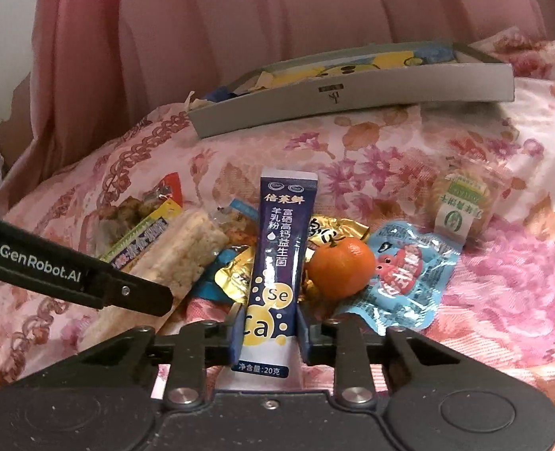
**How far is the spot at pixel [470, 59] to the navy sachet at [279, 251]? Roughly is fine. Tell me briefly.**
Roughly 386mm in a straight line.

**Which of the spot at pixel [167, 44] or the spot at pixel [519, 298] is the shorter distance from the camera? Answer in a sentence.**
The nearer one is the spot at pixel [519, 298].

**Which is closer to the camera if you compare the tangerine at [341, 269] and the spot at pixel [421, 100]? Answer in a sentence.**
The tangerine at [341, 269] is the nearer one.

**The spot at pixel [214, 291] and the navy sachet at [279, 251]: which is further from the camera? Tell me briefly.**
Probably the spot at pixel [214, 291].

